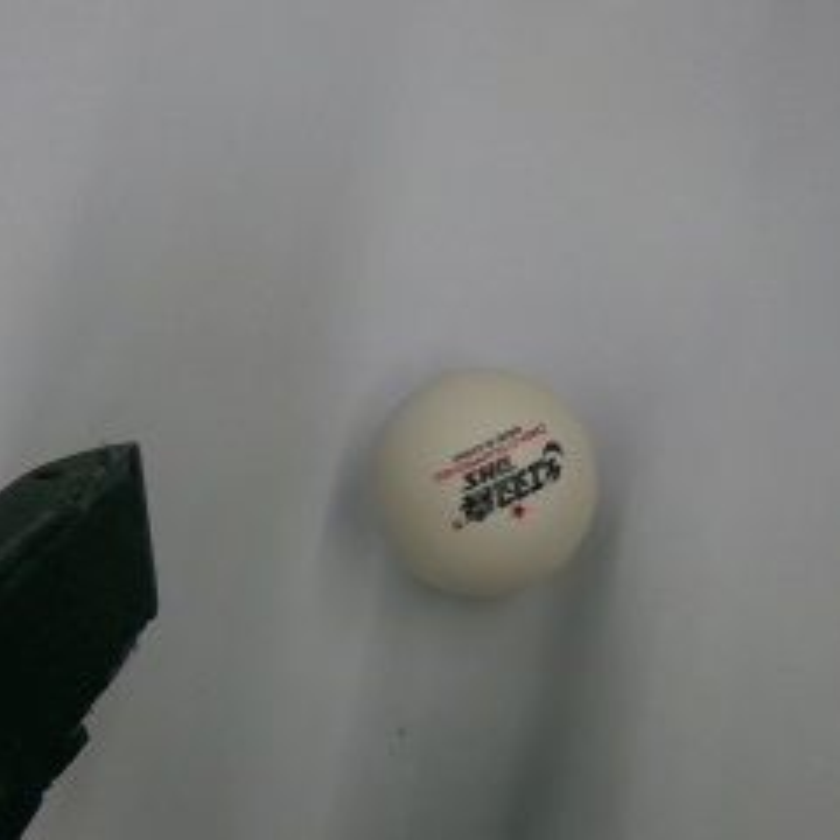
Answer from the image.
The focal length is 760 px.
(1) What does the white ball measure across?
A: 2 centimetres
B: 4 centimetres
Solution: B
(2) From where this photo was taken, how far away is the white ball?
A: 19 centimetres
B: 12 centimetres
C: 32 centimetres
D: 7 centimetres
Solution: B
